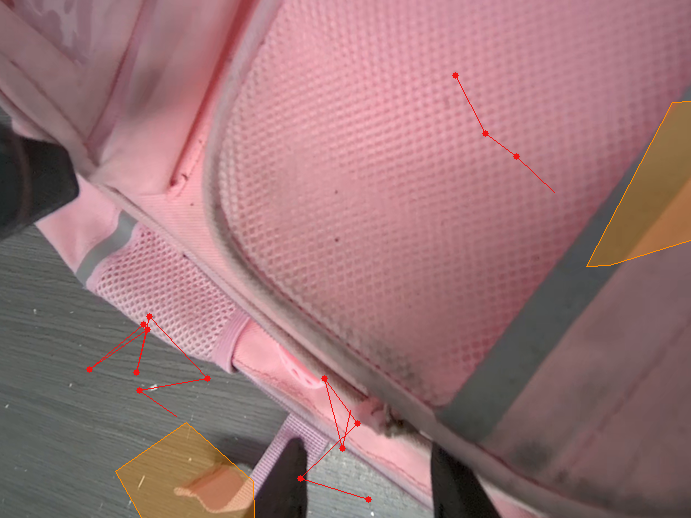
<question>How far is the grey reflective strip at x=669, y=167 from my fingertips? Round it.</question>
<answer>0.09 metres.</answer>
